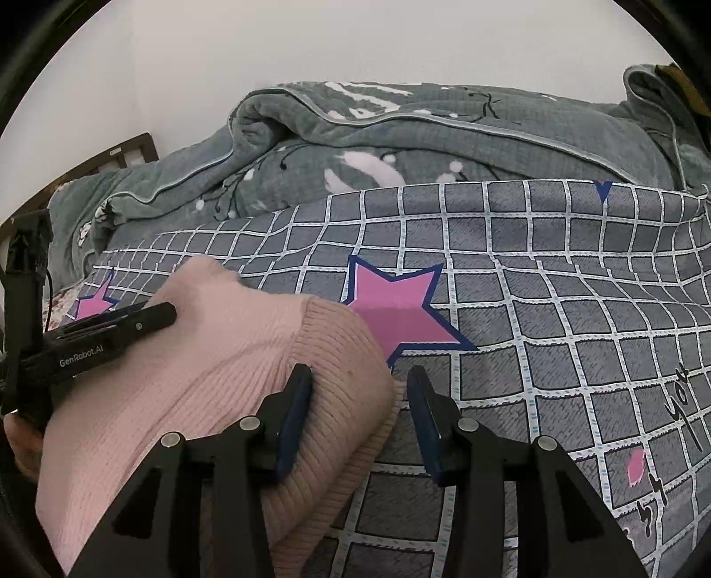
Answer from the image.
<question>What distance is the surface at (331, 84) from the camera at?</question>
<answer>~374 millimeters</answer>
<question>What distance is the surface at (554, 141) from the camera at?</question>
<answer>~201 millimeters</answer>
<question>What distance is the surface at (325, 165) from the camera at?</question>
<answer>~293 millimeters</answer>
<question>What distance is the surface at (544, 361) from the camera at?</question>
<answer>~136 millimeters</answer>
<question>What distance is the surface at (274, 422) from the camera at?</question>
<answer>~79 millimeters</answer>
